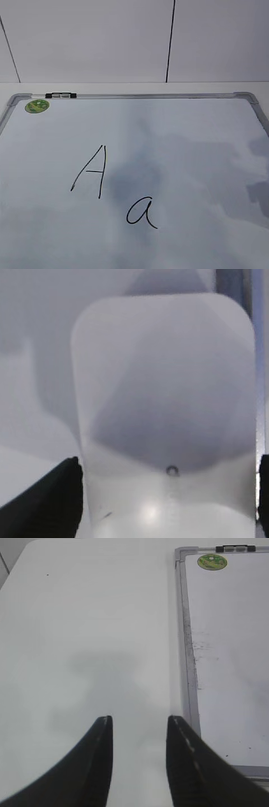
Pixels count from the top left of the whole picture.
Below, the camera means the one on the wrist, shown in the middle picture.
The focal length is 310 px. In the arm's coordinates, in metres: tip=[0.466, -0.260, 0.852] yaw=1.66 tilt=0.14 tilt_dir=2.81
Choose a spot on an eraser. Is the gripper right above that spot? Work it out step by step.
Eraser: pixel (166, 396)
Going straight down, the gripper lands at: (169, 475)
Error right in the image ≈ -0.002 m
Error up in the image ≈ 0.031 m
Image right, in the arm's axes = (cos(yaw), sin(yaw)) = (cos(1.66), sin(1.66)) = (-0.089, 0.996)
Image up, in the arm's axes = (-sin(yaw), cos(yaw)) = (-0.996, -0.089)
Move = error right × image right + error up × image up = -0.002 × (-0.089, 0.996) + 0.031 × (-0.996, -0.089) = (-0.031, -0.005) m
Goal = tip + move = (0.466, -0.260) + (-0.031, -0.005) = (0.435, -0.265) m
Distance to move = √((-0.031)² + (-0.005)²) = 0.031 m
Lined up (within 0.02 m)? 0.031 ≥ 0.02, so no
